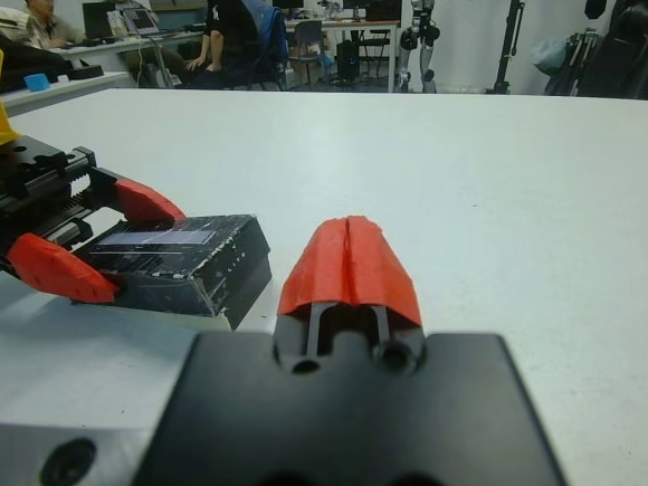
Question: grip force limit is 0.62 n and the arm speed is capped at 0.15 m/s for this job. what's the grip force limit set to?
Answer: the grip force limit is 0.62 n.

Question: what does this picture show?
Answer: it shows a closed red-tipped gripper over a white table, with a second gripper on the left holding a scuffed black box.

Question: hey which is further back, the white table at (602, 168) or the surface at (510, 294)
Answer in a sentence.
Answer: Of the white table at (602, 168) and the surface at (510, 294), the more remote from the camera is the white table at (602, 168).

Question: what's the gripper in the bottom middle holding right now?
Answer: it isn't holding anything, its red fingertips are just closed together.

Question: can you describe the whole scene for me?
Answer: a robot gripper with red-covered fingertips points out over a big white table. on the left, another gripper with red fingers is holding a worn black box. behind the table there's a busy workspace with desks, chairs, a couple of people and some equipment.

